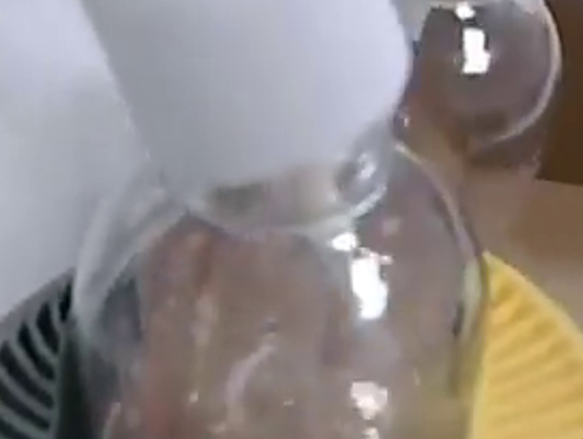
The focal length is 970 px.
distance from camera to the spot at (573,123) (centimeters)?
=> The spot at (573,123) sits about 23.5 centimeters away.
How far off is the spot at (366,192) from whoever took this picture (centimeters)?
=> Close to 9.6 centimeters.
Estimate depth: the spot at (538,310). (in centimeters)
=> 11.1 centimeters, roughly.
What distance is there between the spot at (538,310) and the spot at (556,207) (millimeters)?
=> Roughly 142 millimeters.
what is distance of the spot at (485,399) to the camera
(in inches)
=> It's about 4.1 inches away.
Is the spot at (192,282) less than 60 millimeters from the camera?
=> no
